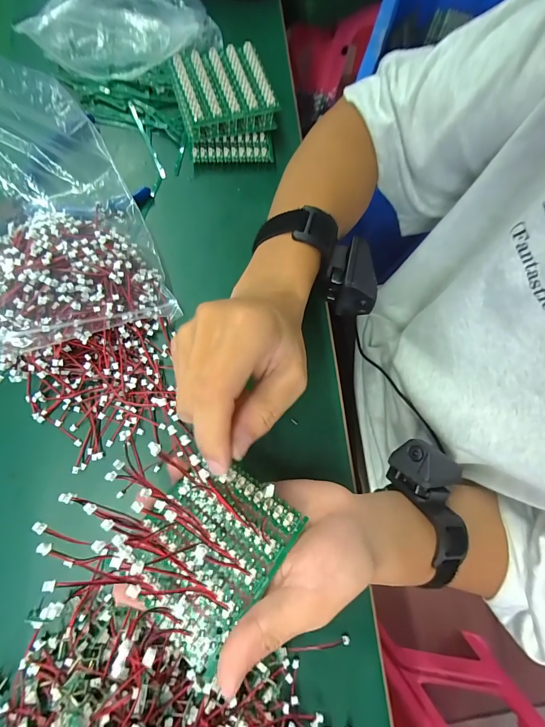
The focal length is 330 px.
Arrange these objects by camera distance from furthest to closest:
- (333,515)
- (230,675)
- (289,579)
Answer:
1. (333,515)
2. (289,579)
3. (230,675)

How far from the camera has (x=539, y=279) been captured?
22.2cm

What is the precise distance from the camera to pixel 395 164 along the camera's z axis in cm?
27.8

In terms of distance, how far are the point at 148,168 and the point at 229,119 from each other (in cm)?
9.2

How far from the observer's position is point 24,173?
24.1 centimetres

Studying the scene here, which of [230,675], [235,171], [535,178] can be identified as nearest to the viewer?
[230,675]

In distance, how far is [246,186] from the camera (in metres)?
0.330

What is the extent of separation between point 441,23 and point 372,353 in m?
0.812

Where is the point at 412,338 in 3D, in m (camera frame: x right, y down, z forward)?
(0.150, -0.028, 0.359)

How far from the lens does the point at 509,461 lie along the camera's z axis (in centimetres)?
23.5

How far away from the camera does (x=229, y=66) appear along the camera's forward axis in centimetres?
32.0

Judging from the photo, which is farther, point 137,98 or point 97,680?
point 137,98

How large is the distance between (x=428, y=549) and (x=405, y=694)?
0.731 metres

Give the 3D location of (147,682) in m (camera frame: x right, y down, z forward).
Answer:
(-0.078, 0.199, 0.209)

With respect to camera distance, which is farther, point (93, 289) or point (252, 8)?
point (252, 8)

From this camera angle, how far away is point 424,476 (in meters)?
0.238

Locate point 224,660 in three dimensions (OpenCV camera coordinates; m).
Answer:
(-0.022, 0.135, 0.153)

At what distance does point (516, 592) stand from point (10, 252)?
455 millimetres

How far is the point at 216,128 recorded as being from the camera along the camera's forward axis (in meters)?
0.312

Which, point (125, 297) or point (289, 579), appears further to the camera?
point (125, 297)

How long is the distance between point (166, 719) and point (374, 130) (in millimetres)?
429

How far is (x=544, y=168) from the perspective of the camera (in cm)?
22.5

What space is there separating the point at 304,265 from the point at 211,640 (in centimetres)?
22.0
